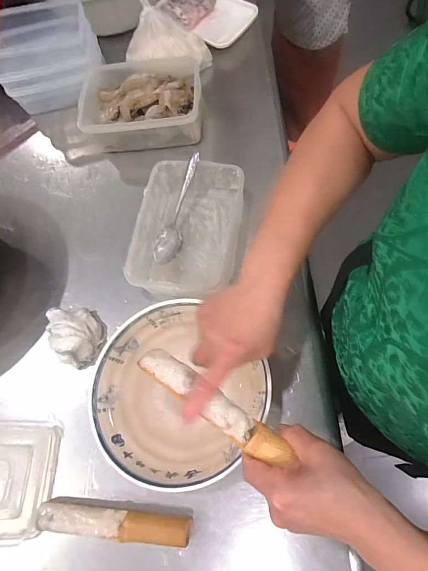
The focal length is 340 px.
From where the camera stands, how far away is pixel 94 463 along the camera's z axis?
20.08 inches

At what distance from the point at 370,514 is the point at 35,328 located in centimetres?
53.5

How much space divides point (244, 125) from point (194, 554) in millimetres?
684

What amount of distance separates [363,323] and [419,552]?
0.184 metres

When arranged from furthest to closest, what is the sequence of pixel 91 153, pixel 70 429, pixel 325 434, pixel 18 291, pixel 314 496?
pixel 91 153 > pixel 18 291 > pixel 70 429 > pixel 325 434 > pixel 314 496

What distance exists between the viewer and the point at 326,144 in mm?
319

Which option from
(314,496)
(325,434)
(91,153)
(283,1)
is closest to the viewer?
(314,496)

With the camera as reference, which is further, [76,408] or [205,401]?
[76,408]

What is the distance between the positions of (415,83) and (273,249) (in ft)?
0.561

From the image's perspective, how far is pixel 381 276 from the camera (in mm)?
263

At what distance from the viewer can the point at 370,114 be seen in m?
0.288

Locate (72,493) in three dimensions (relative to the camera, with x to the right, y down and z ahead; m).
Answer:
(-0.186, 0.285, 0.496)

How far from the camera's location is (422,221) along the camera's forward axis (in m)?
0.220

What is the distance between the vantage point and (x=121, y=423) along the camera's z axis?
17.59 inches

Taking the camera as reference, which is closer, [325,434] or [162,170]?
[325,434]

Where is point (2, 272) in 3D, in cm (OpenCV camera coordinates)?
(-35.3, -2.1, 64.5)

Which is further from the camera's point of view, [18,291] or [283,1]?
[283,1]

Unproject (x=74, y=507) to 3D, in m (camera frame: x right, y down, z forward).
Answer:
(-0.172, 0.287, 0.466)

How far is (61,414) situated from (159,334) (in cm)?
20.8

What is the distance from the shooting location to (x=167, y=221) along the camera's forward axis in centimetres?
59.8

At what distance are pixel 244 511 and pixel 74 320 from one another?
0.363 m

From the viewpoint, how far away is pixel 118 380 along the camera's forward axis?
0.467 metres

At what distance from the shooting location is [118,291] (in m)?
0.587
